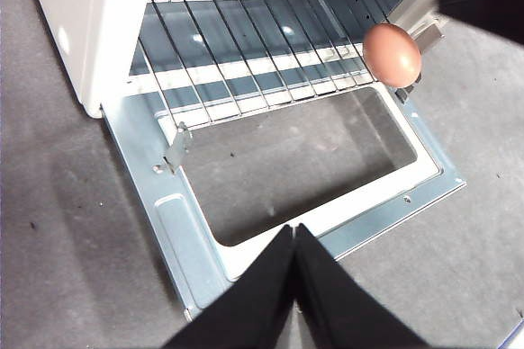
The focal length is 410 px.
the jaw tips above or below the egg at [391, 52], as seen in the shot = below
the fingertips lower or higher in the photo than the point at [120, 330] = higher
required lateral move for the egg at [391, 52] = right
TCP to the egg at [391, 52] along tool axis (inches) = 8.5
